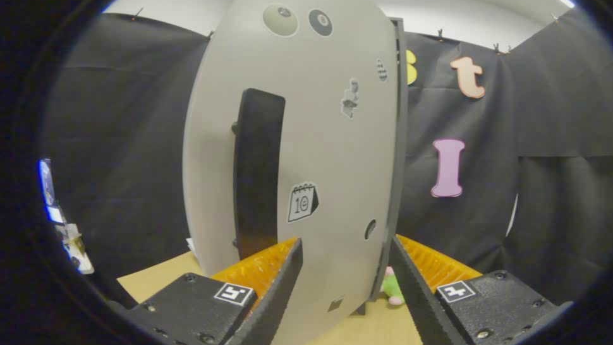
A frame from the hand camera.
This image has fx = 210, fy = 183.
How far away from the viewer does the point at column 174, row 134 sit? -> 100.6 cm
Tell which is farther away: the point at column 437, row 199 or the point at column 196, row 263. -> the point at column 437, row 199
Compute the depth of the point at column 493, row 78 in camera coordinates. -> 65.4 cm
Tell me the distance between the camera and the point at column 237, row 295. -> 7.4 cm
